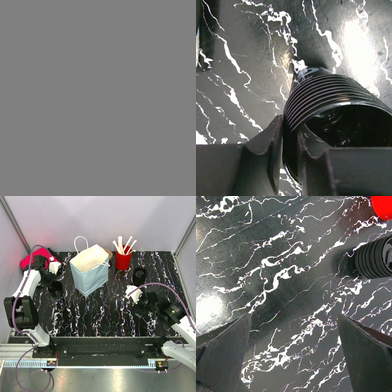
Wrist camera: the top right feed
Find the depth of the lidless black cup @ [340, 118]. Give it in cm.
16.6 centimetres
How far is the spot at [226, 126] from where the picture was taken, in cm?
29.3 centimetres
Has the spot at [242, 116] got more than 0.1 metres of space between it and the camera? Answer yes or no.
yes
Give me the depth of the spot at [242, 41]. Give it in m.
0.228 metres
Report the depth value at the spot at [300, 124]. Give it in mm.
104 millimetres
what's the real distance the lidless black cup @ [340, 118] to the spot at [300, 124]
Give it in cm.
7.6 centimetres
